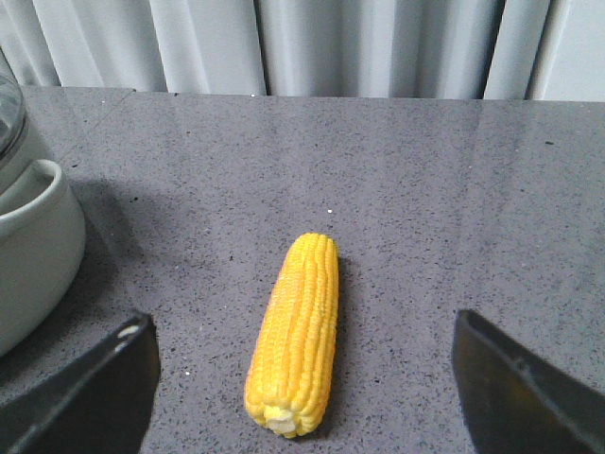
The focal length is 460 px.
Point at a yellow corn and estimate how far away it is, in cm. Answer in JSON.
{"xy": [288, 382], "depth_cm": 26.5}
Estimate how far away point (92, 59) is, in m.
0.68
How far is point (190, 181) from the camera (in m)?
0.51
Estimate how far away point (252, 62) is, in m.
0.64
